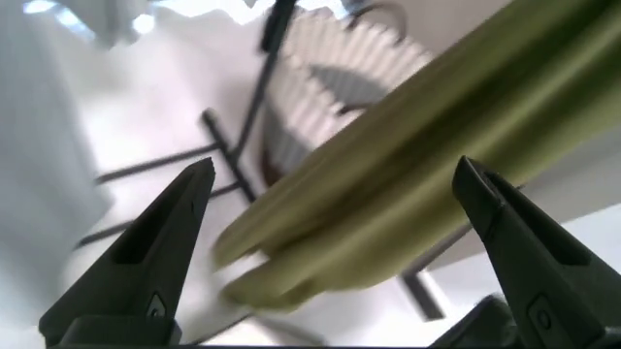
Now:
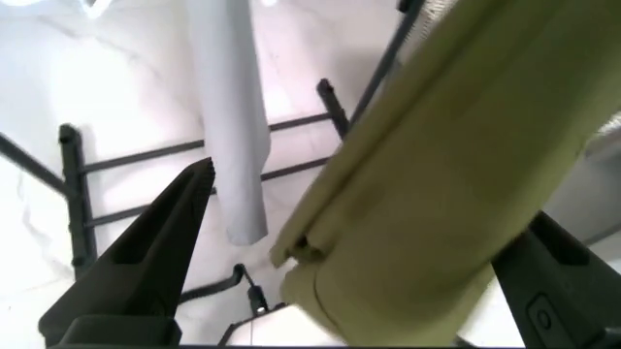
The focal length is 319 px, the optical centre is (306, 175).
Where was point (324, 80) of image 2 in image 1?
[208, 110]
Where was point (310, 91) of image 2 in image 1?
[194, 123]
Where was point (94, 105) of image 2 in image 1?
out of view
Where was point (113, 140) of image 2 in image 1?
out of view
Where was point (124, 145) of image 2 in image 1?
out of view
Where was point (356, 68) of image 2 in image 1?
[241, 97]
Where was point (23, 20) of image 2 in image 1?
out of view
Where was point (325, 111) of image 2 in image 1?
[210, 142]
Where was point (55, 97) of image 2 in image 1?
out of view
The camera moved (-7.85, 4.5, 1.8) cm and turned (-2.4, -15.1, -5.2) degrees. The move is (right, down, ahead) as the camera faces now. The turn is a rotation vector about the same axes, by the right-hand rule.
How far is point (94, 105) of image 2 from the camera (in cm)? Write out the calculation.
In image 1: out of view, so can't triangulate
Depth ≈ 85.6 cm
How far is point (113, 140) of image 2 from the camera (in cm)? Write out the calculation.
In image 1: out of view, so can't triangulate
Depth ≈ 82.5 cm
